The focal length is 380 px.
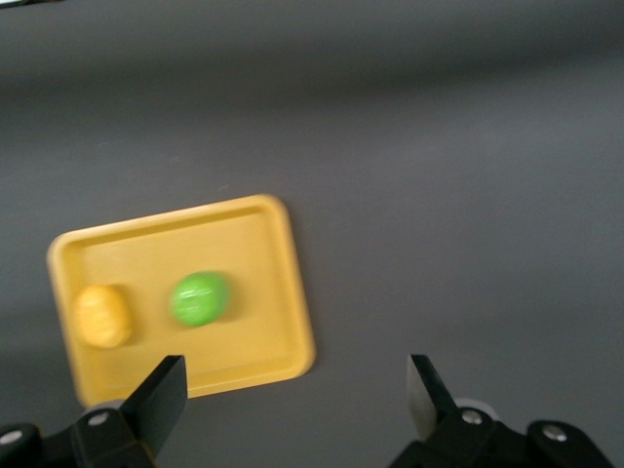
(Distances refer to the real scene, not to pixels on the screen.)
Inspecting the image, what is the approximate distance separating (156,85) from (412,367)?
0.544 meters

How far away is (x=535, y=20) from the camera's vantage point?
54.7 centimetres

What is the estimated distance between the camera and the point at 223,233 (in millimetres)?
549

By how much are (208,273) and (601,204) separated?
0.596 meters

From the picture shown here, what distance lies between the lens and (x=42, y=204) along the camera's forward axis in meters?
0.540

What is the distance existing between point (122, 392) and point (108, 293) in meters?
0.157

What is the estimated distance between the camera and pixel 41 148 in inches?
21.09

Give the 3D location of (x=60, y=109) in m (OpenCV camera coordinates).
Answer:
(-0.362, -0.180, 0.534)

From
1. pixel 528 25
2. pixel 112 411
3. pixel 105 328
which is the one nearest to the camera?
pixel 112 411

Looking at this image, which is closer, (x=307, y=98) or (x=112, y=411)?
(x=112, y=411)

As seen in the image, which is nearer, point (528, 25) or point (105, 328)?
point (105, 328)

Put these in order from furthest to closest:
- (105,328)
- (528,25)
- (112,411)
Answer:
1. (528,25)
2. (105,328)
3. (112,411)

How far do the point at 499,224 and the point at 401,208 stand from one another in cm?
15.1

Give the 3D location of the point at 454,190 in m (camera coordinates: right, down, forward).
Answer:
(0.207, -0.066, 0.556)

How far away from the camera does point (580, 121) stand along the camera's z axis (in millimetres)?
557

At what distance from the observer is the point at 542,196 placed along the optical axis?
1.840ft

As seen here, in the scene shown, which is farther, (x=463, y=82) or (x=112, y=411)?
(x=463, y=82)

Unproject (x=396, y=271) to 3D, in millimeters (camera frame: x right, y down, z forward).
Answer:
(121, 53, 560)

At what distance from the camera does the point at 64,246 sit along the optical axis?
0.524 metres

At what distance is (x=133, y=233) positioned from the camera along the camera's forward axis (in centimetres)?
53.8

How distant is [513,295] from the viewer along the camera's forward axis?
56.7 centimetres

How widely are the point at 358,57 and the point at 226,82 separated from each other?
0.633 feet

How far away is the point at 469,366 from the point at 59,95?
28.37 inches
